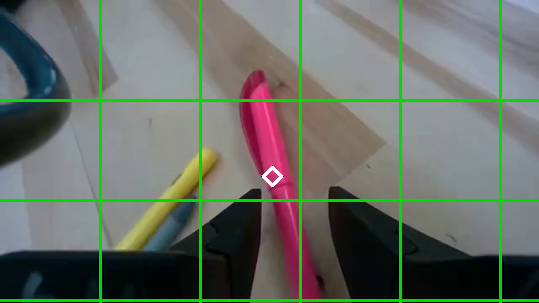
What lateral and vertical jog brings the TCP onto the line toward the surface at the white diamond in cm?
Left by 1 centimetre, up by 1 centimetre
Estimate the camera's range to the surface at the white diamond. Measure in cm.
11 centimetres
